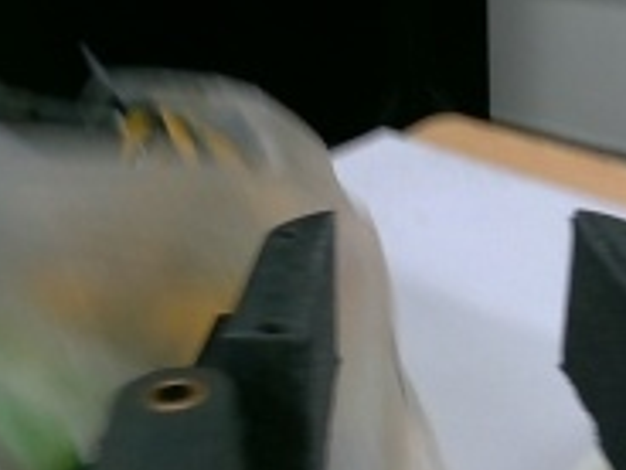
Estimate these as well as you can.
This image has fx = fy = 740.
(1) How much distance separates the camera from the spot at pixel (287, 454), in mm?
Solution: Roughly 79 mm.
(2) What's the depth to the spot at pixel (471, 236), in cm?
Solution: Roughly 50.2 cm.
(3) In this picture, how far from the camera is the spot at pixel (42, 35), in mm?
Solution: Roughly 1240 mm.
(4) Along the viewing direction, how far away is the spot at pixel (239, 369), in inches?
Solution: Roughly 3.0 in.
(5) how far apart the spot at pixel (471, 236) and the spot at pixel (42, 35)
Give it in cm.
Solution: Roughly 97.1 cm.
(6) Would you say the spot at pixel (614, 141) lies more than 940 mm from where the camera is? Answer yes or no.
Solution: Yes.
